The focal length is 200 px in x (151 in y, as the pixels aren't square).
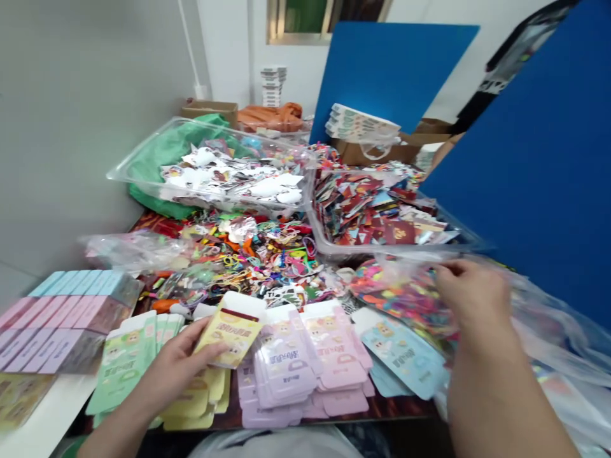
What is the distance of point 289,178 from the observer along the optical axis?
0.56 m

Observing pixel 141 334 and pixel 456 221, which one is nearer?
pixel 141 334

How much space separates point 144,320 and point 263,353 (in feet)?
0.73

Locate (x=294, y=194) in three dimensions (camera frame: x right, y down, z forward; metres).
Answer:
(-0.032, -0.116, 0.512)

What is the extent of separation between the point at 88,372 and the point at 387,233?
2.150 feet

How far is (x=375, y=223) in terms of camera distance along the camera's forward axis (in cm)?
52.1

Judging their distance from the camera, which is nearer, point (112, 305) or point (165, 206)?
point (112, 305)

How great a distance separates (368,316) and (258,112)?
176.4 centimetres

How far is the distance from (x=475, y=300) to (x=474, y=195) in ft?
2.00

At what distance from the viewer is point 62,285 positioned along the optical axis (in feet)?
0.91

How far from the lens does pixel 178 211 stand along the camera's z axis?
0.54 m

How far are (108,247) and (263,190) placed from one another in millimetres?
378

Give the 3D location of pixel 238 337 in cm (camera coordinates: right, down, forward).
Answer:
(-9.0, 19.4, 24.8)

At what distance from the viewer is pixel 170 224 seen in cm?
56.0

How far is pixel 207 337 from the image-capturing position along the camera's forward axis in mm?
237

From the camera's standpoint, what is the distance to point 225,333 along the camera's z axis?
24.3 centimetres

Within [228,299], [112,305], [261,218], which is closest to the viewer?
[228,299]

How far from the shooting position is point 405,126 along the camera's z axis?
3.882 feet

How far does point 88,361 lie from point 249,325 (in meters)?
0.27

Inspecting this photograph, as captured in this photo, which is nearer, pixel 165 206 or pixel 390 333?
pixel 390 333

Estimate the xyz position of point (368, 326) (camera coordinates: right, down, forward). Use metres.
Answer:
(0.105, 0.227, 0.372)

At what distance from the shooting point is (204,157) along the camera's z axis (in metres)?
0.54

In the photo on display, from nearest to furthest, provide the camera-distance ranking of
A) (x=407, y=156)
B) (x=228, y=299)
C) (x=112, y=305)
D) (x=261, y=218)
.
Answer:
(x=228, y=299)
(x=112, y=305)
(x=261, y=218)
(x=407, y=156)
